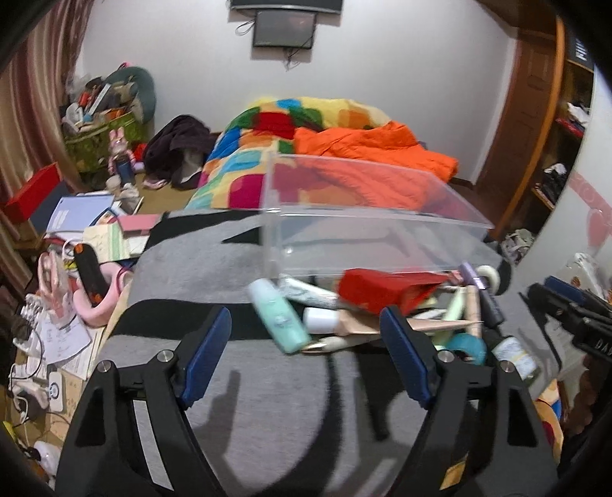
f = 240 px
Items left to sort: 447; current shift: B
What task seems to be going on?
Sorting items into a clear bin
Tell me how far into the scene the point at x=367, y=194 sits, measured from the camera. Reply in plain English.
The point at x=367, y=194 sits about 0.348 m away.
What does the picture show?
A gripper's view of a clear plastic bin and a pile of small tubes and bottles on a striped surface in a cluttered room.
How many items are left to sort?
There are 447 items left to sort.
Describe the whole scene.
A clear plastic bin sits on a grey and black striped surface, with a pile of tubes, bottles and a red item in front of it. Two black gripper fingers with blue pads reach in from the bottom of the view. Behind are a colorful patchwork cover, an orange cloth and a white wall, with a cluttered area on the left.
Checking: how far is the mint bottle located at x=279, y=316 from my camera right now? Reply in plain English.
I'd say 0.176 m.
